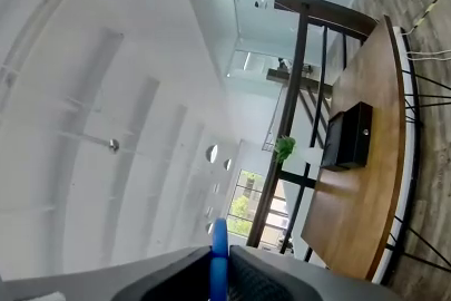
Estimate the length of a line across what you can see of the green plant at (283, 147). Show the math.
Physical span ≈ 15.3 cm
Edges: (278, 161), (288, 136)
Span in pixels = sqrt((288 - 278)^2 + (161 - 136)^2) = 27 px
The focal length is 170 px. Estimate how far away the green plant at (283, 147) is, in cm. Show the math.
Distance = focal length * physical span / span in pixels = 170 * 15.3 / 27 = 96.3 cm
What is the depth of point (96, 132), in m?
2.46
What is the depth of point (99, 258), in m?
3.20
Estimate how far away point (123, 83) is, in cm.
271.4
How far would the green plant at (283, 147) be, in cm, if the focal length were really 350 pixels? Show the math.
Distance = focal length * physical span / span in pixels = 350 * 15.3 / 27 = 198.3 cm
